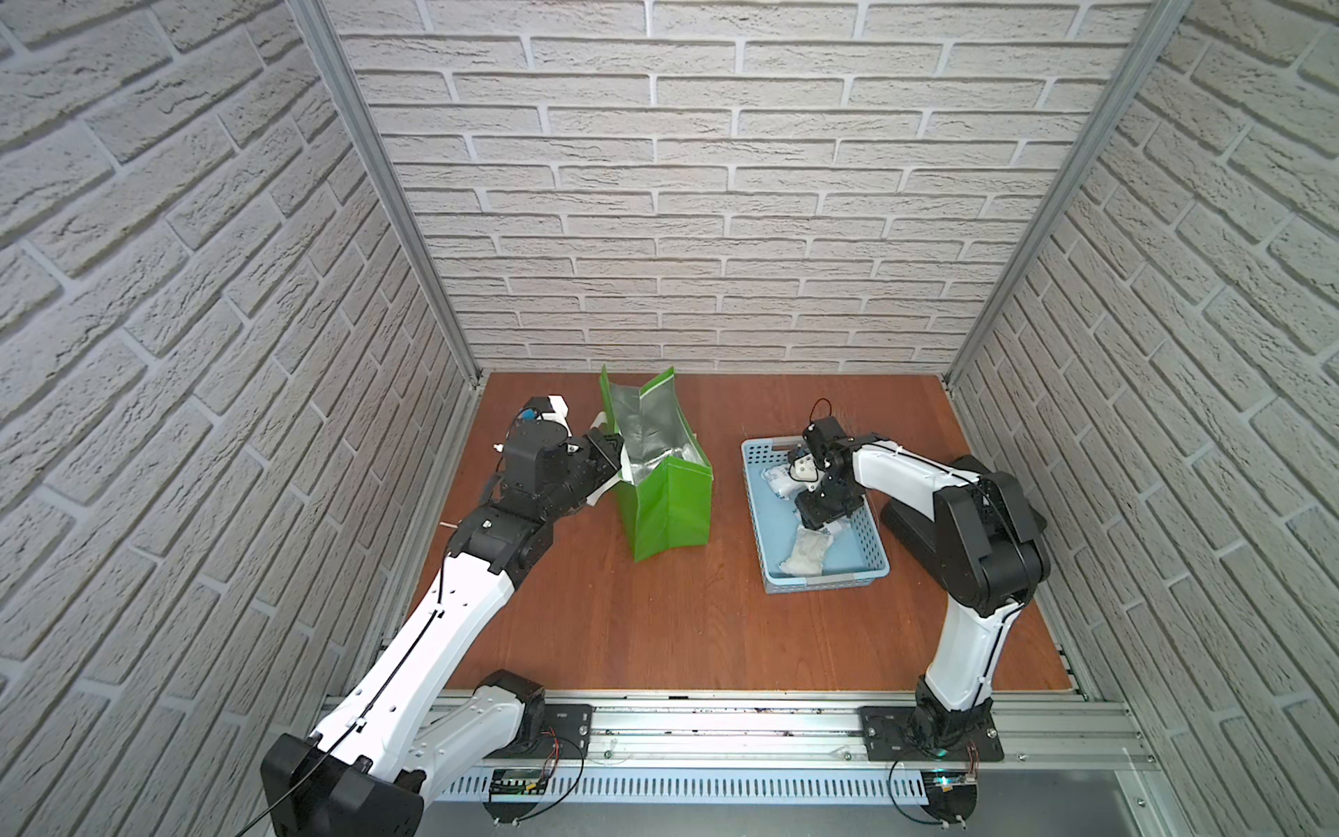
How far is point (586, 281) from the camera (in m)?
1.07
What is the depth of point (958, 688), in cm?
62.1
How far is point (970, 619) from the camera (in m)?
0.55
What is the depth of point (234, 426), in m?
0.60
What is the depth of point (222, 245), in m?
0.58
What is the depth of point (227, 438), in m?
0.59
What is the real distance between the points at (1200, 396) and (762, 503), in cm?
64.8
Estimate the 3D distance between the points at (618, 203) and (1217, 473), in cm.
97.3
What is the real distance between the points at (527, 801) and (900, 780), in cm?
52.9
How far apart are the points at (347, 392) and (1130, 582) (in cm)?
125.6
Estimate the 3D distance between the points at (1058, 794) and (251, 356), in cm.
123.3
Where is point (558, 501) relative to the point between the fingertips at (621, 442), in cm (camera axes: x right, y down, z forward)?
-5.3, 6.3, -15.6
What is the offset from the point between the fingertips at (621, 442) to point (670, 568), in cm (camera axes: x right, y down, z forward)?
6.6, 24.0, 18.6
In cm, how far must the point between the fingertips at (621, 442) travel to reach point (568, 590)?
32.9
